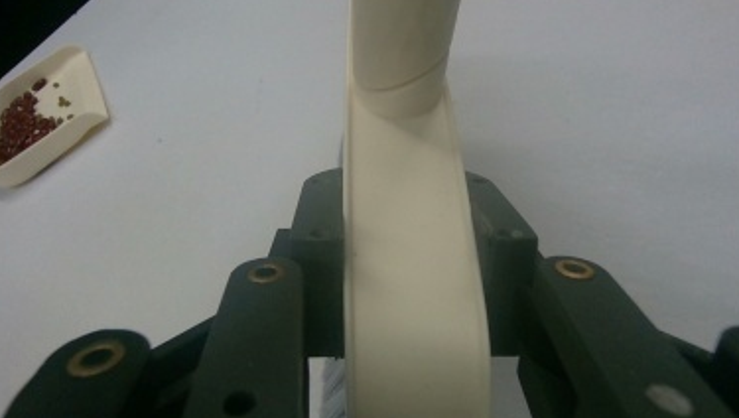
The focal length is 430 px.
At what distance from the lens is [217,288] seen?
0.193m

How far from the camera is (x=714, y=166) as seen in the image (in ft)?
0.476

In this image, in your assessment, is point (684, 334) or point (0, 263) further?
point (0, 263)

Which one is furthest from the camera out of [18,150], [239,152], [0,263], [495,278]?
[18,150]

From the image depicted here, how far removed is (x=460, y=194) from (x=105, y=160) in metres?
0.293

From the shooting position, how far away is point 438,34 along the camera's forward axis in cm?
8.6

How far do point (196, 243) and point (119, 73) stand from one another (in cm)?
25.0

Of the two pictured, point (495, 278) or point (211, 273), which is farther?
point (211, 273)

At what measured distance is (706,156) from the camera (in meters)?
0.148

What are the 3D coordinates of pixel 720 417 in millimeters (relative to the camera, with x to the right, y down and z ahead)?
(38, 22, 47)

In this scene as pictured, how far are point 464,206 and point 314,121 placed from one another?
164 mm

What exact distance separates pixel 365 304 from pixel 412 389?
0.016 m

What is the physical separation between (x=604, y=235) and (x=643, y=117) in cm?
5.6

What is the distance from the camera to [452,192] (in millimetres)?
89

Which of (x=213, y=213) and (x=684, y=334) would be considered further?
(x=213, y=213)

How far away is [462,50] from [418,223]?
17.1 cm

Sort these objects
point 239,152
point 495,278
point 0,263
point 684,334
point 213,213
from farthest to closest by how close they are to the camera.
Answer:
point 0,263, point 239,152, point 213,213, point 684,334, point 495,278

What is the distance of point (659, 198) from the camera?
14.6 centimetres

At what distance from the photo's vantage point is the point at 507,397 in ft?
0.418

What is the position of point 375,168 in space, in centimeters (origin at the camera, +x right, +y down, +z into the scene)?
(0.1, -0.9, 9.2)

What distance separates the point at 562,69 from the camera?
193mm

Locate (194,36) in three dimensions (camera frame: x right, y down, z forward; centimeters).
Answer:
(-15.0, -14.8, 36.3)

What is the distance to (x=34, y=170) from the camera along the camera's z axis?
1.048 ft
